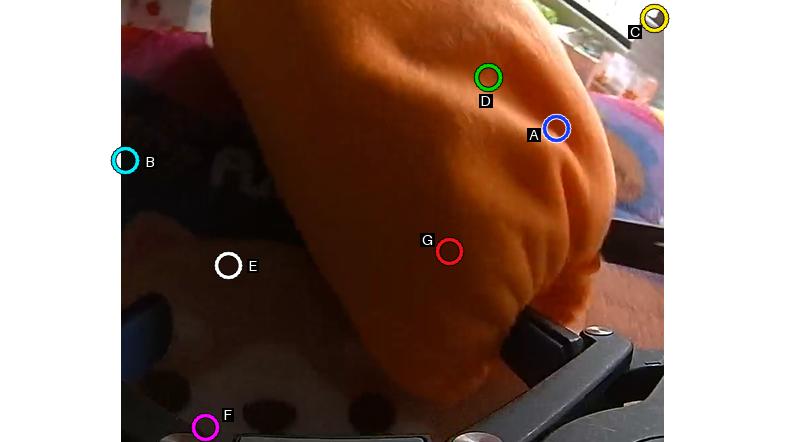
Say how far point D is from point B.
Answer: 147 millimetres
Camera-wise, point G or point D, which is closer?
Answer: Point G
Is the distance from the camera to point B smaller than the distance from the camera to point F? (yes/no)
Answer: No
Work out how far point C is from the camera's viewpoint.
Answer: 1591 millimetres
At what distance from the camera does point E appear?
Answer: 174 millimetres
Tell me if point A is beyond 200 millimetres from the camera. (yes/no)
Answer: No
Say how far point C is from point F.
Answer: 1973 millimetres
